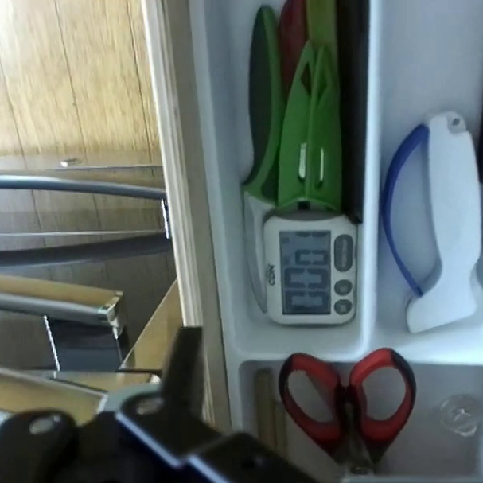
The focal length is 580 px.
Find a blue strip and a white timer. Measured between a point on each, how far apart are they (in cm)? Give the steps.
Blue strip: at (416, 138), depth ~ 35.5 cm
White timer: at (310, 237), depth ~ 38.8 cm
Difference in the image plane ~ 8.4 cm
Depth difference = 38.8 - 35.5 = 3.3 cm
Straight-line distance = sqrt(difference in the image plane**2 + depth difference**2) = sqrt(8.4**2 + 3.3**2) = 9.0 cm
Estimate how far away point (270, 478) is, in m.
0.088
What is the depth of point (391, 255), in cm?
39.7
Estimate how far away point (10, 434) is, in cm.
10.5
